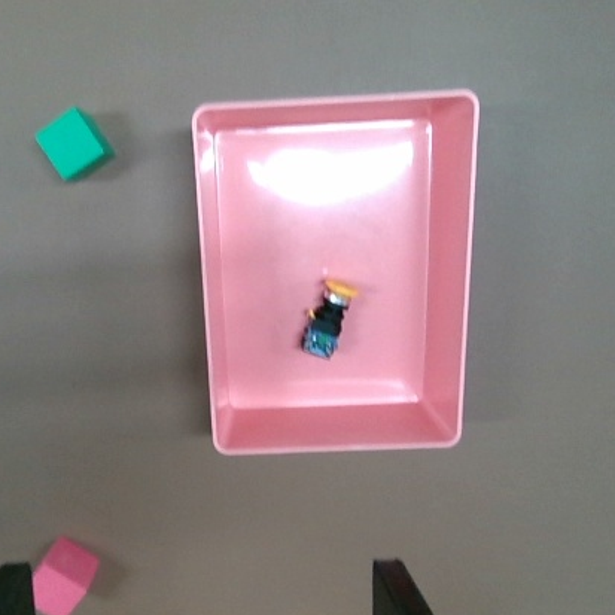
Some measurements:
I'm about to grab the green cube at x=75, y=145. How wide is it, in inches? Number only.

2.2

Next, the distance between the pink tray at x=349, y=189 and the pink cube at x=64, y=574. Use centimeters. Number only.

53.4

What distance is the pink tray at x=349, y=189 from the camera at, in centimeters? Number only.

58.6

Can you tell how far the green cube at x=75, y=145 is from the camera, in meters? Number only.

0.539

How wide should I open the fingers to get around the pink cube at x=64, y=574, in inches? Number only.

2.5

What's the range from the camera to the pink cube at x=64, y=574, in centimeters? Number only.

66.9

